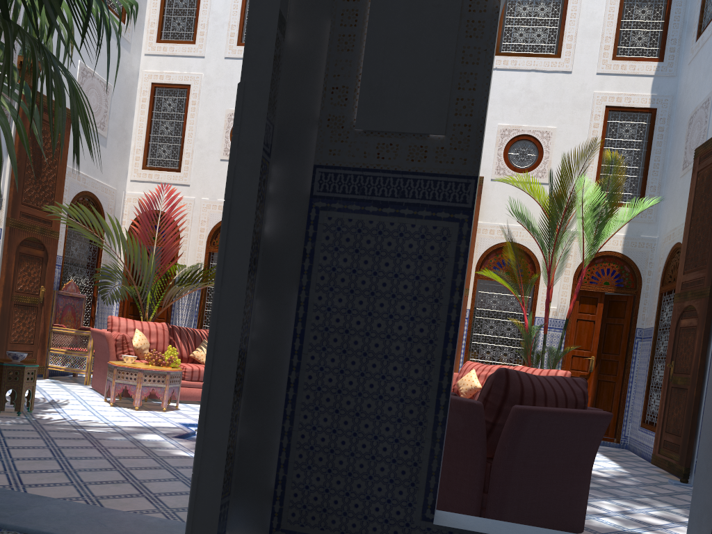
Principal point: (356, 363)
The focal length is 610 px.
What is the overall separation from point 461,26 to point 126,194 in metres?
6.04

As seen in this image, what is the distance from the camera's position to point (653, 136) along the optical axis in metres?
5.91

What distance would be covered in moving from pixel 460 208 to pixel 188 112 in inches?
236

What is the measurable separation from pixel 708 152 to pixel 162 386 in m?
4.45

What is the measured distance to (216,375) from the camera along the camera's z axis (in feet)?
4.98

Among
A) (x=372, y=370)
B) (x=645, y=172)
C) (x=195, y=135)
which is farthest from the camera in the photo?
(x=195, y=135)

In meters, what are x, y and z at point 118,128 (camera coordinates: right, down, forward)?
(-2.58, -2.55, 6.62)

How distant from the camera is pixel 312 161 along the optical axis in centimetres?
177

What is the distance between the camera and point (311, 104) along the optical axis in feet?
5.82

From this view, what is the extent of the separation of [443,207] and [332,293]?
0.39 metres

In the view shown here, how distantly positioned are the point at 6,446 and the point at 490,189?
16.3 ft

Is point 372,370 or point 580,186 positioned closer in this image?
point 372,370

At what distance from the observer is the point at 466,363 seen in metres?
5.48

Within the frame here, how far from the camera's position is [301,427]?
5.82 ft

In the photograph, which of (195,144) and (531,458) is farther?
(195,144)

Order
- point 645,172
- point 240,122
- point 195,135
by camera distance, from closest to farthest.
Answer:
point 240,122 → point 645,172 → point 195,135

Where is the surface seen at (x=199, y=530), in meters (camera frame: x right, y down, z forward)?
(-0.39, 0.42, 1.53)

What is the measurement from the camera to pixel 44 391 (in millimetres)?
4909

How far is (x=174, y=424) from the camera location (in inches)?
163

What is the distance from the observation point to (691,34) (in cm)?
566

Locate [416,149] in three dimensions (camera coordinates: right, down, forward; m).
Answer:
(0.17, -0.60, 1.71)

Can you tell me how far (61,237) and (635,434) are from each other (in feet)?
19.1

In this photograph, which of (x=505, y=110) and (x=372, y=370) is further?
(x=505, y=110)
